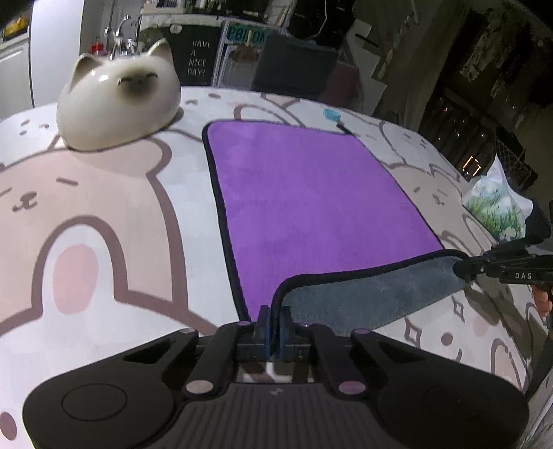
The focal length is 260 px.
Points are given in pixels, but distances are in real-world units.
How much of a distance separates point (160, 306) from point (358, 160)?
1.167ft

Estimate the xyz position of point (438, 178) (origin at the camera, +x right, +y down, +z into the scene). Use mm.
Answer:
(376, -172, 492)

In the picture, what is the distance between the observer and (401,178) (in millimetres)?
408

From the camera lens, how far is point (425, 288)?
0.238 metres

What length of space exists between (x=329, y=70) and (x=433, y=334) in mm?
1244

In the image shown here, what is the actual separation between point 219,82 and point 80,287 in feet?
6.503

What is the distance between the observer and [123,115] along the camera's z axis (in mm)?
227

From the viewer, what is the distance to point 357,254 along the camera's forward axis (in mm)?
248

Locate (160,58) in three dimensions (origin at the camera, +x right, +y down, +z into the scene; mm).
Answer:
(-145, -246, 233)

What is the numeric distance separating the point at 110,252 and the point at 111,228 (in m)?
0.027

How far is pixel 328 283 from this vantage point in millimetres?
207

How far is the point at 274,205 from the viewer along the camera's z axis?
9.98 inches

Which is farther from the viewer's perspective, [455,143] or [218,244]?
[455,143]

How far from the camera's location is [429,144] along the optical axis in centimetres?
65.2

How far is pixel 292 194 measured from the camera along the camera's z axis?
273 mm

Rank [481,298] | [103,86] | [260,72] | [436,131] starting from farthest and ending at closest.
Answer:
1. [436,131]
2. [260,72]
3. [481,298]
4. [103,86]

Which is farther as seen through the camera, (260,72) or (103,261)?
(260,72)

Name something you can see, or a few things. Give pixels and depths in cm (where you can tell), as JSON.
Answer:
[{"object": "tissue pack", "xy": [498, 204]}, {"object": "worktop", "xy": [103, 214], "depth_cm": 19.3}]
